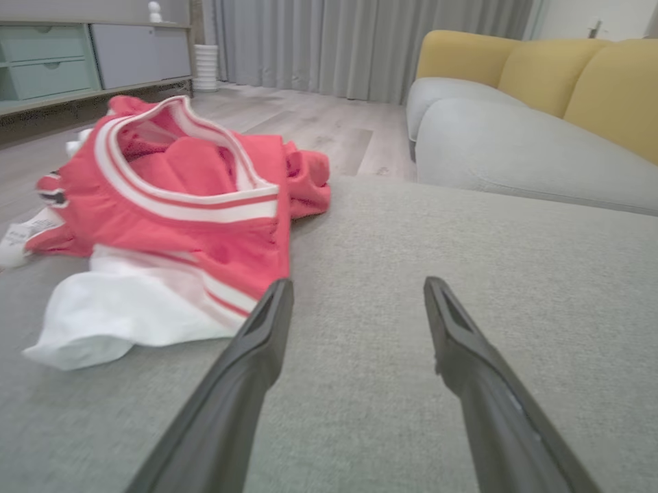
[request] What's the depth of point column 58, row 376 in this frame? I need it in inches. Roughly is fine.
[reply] around 7 inches
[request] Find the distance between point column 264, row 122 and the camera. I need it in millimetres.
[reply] around 2257 millimetres
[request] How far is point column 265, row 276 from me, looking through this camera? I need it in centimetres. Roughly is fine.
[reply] around 19 centimetres
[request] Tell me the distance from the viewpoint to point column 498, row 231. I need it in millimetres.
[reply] around 308 millimetres
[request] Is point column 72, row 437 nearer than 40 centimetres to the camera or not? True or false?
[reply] true
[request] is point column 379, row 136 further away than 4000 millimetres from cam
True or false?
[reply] false
